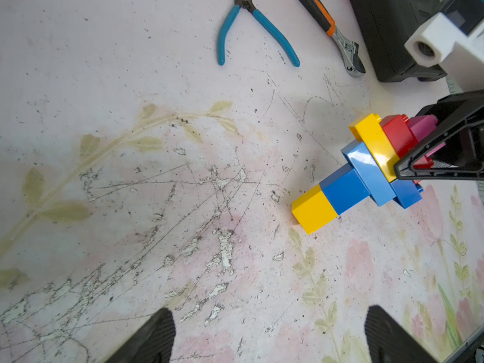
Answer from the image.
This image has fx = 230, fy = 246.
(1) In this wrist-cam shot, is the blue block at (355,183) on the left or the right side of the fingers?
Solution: The blue block at (355,183)? right.
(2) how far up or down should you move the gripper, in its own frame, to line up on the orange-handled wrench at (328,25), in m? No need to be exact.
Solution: Move 0.14 m up.
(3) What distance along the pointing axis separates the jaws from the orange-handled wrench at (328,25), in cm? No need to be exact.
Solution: Roughly 38 cm ahead of the tips.
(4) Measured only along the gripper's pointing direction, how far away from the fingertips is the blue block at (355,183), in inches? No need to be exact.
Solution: About 6 in along the axis.
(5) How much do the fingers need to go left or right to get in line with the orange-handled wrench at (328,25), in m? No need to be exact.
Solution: It comes to 0.09 m to the right.
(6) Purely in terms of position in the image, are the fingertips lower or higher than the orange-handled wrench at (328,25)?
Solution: In the image, the fingertips appear lower than the orange-handled wrench at (328,25).
